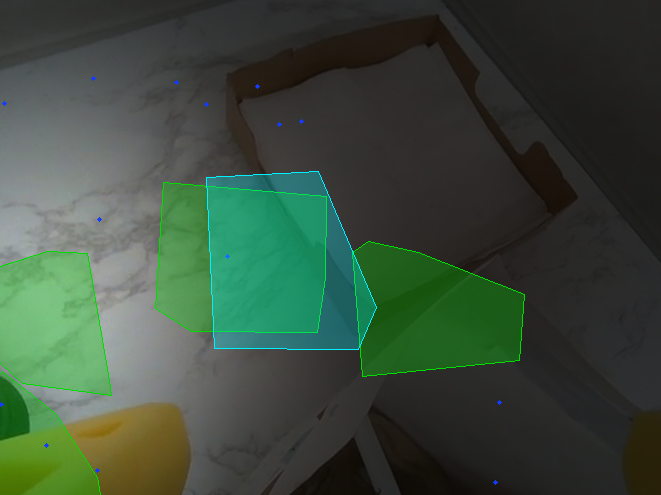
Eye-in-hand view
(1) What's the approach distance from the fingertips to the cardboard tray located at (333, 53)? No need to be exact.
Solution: Still 399 mm.
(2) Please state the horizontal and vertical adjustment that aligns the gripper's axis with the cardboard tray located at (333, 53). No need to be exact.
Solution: It needs 65 mm to the left and 11 mm up.
